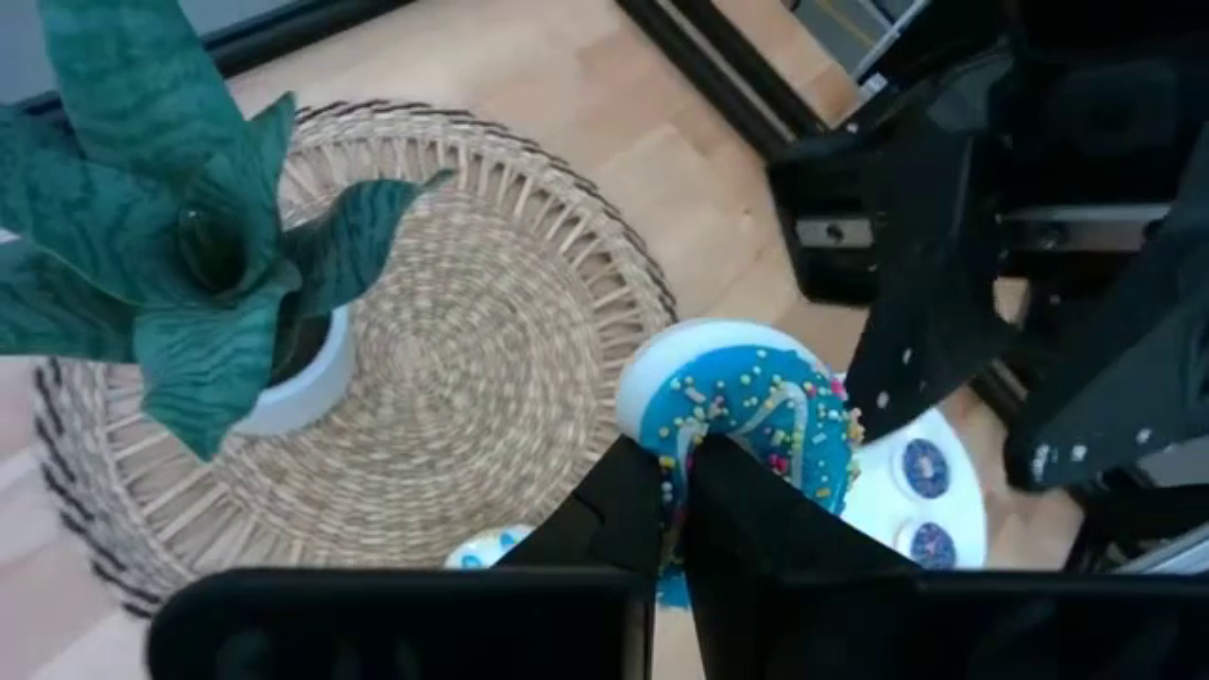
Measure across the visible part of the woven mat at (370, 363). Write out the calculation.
True span ≈ 38.0 cm
Endpoints: (123, 602), (572, 170)
Span in pixels = √((572 - 123)² + (602 - 170)²) = 623 px
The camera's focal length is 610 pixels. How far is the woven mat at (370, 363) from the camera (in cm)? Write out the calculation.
Distance from the camera = focal length × true span / span in pixels = 610 × 38.0 / 623 = 37.2 cm
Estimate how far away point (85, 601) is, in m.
0.299
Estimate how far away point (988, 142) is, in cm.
15.1
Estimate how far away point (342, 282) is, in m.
0.229
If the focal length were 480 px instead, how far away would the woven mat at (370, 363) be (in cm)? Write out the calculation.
Distance from the camera = focal length × true span / span in pixels = 480 × 38.0 / 623 = 29.3 cm
